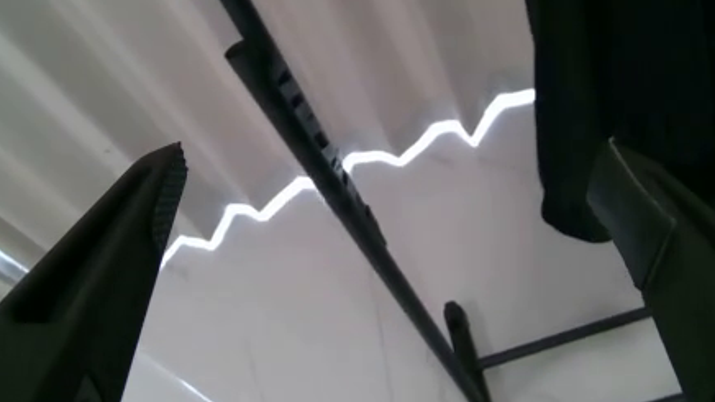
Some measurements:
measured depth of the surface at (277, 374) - 1097 mm.
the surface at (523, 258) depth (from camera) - 1056 mm.
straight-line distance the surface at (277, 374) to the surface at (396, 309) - 275 mm.
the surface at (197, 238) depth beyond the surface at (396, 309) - 364 mm.
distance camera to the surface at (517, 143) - 1253 mm.
